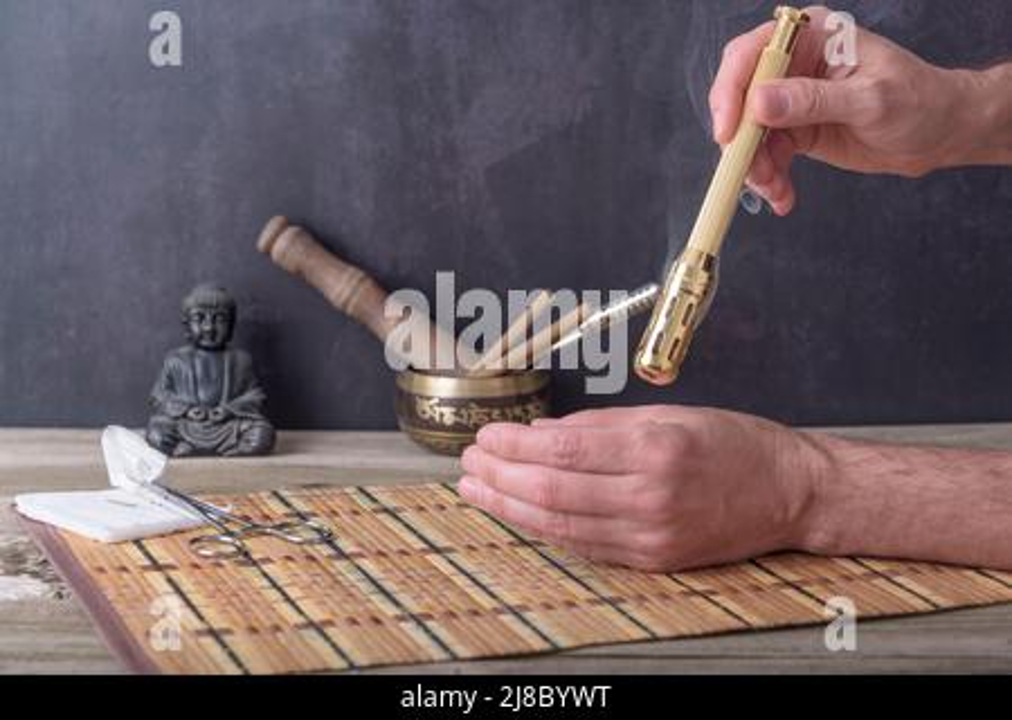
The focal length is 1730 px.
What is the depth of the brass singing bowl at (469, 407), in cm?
202.7
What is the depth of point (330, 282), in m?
2.141
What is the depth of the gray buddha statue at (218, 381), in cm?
207.0
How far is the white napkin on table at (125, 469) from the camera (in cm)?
168.4
